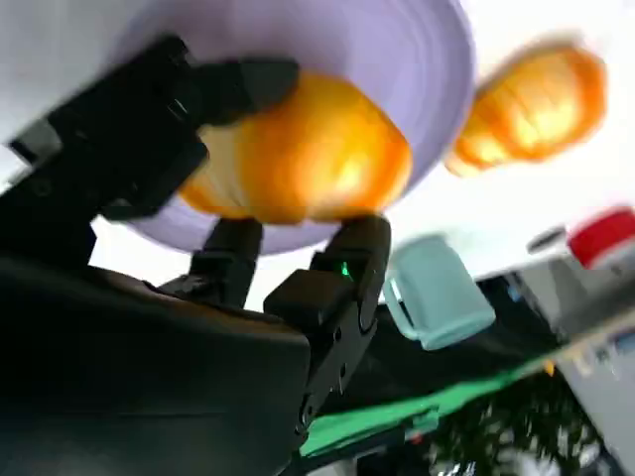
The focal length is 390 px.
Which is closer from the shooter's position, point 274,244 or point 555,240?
point 274,244

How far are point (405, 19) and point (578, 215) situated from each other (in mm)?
445

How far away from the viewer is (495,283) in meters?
1.017

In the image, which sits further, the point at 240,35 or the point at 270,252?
the point at 270,252

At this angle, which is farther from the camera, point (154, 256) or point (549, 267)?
point (549, 267)

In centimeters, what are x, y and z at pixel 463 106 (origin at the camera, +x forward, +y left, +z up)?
(21.0, -7.9, 7.4)

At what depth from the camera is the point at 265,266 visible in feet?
1.122

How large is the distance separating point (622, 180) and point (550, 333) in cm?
64.6

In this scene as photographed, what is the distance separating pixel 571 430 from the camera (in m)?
3.349

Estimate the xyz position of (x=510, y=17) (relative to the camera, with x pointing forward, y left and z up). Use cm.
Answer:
(20.4, -10.2, 12.0)

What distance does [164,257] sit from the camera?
0.280 metres

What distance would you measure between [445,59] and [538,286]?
7.205 ft

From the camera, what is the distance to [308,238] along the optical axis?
0.909ft

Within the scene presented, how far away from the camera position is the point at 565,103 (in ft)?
0.738

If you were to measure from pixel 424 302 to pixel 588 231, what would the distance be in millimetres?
328

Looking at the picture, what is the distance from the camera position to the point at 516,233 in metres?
0.475

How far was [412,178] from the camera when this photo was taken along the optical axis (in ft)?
0.840

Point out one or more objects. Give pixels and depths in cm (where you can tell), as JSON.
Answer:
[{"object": "plate", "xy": [398, 51], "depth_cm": 19.0}, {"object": "roll", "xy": [299, 158]}]
